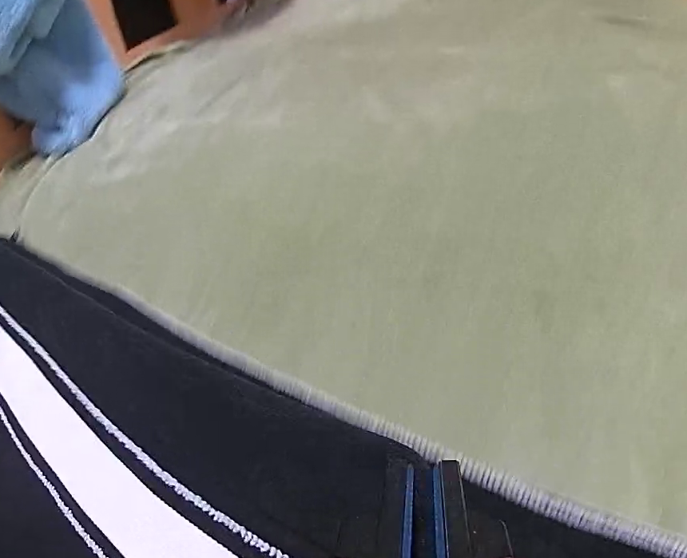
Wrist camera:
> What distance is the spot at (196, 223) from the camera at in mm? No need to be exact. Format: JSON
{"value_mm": 351}
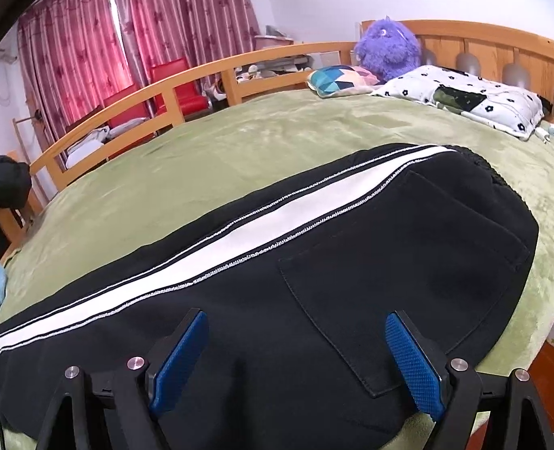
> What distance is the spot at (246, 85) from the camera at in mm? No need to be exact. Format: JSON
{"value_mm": 1031}
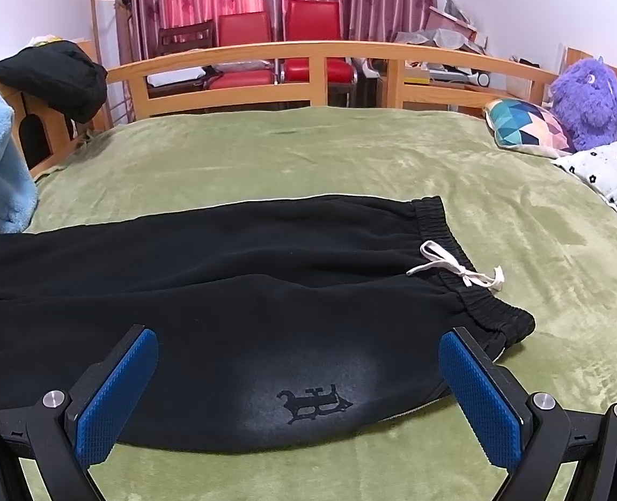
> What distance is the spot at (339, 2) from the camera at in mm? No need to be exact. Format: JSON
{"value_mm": 1828}
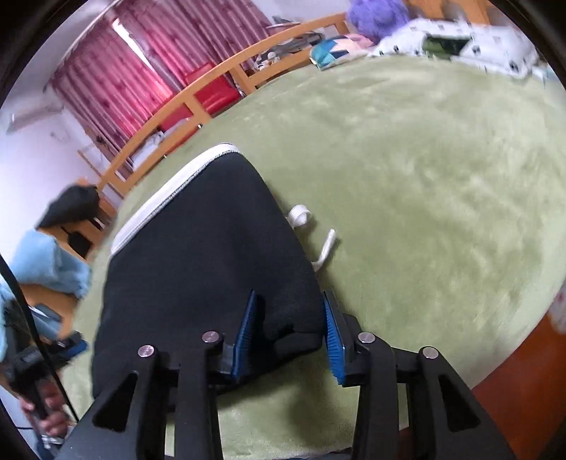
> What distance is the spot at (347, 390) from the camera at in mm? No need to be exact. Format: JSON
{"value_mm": 106}
